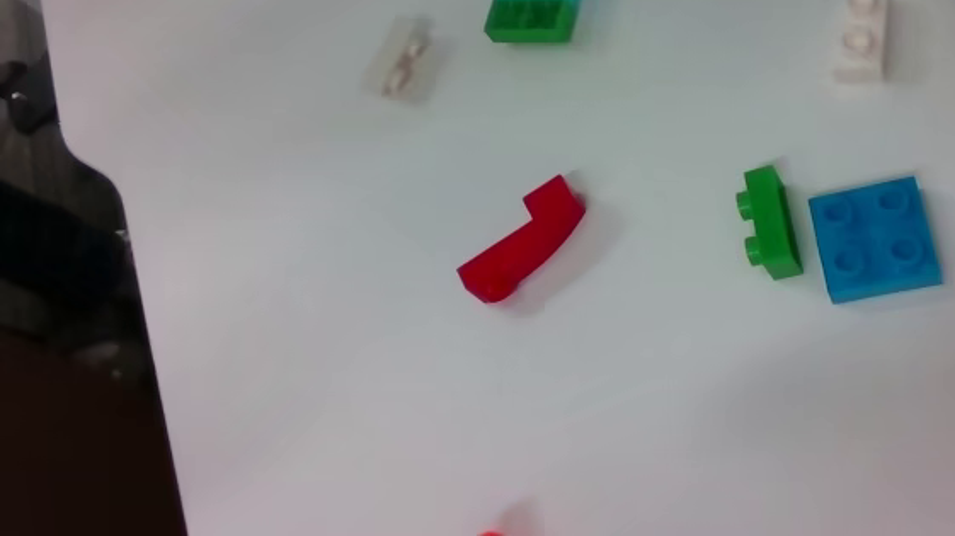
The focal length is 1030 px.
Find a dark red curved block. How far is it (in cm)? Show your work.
Pixel: (508, 262)
Opposite edges: (474, 295), (571, 190)
Apparent span = sqrt((571 - 474)^2 + (295 - 190)^2) = 143 px
Actual span: about 4.8 cm
Depth = focal length * actual span / apparent span = 1030 * 4.8 / 143 = 34.6 cm
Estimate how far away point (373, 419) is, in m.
0.353
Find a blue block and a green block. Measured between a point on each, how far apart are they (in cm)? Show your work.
Blue block: at (875, 245), depth: about 30.2 cm
Green block: at (761, 203), depth: about 31.8 cm
Difference across the image: about 3.2 cm
Depth difference = 31.8 - 30.2 = 1.6 cm
Total distance = sqrt(difference across the image^2 + depth difference^2) = sqrt(3.2^2 + 1.6^2) = 3.6 cm
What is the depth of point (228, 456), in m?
0.370
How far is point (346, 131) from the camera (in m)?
0.421
